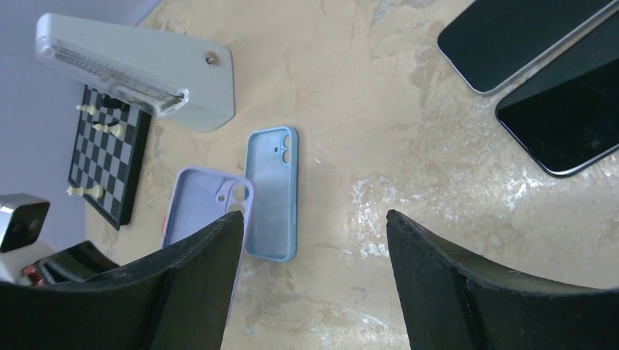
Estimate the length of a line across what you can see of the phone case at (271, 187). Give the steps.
Real span ≈ 15.5 cm
Endpoints: (271, 128), (271, 260)
Span in the image = 260 − 128 = 132 px
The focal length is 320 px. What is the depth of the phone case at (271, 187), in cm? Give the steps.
Depth = focal length × real span ÷ span in the image = 320 × 15.5 ÷ 132 = 37.6 cm
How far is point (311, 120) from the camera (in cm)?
34.8
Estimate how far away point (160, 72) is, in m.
0.36
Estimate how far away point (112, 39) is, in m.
0.33
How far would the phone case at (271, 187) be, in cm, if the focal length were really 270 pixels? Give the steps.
Depth = focal length × real span ÷ span in the image = 270 × 15.5 ÷ 132 = 31.7 cm
